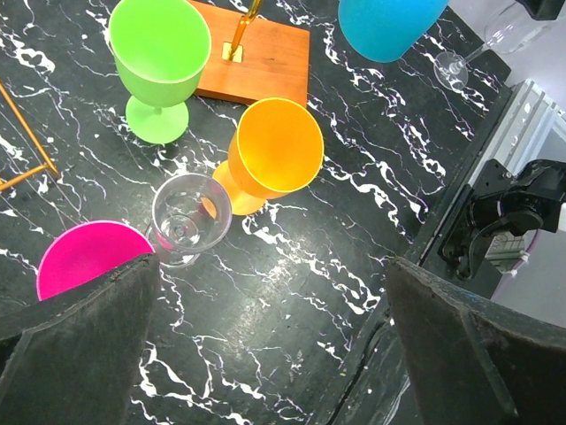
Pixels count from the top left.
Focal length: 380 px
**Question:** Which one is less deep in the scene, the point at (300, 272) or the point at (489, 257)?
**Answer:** point at (300, 272)

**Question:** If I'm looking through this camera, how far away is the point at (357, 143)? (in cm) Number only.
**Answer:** 55.9

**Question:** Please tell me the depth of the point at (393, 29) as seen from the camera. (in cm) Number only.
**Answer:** 33.9

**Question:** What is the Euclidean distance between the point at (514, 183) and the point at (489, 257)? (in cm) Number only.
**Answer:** 14.5

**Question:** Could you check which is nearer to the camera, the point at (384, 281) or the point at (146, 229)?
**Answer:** point at (146, 229)

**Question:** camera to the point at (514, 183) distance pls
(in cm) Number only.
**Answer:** 50.8

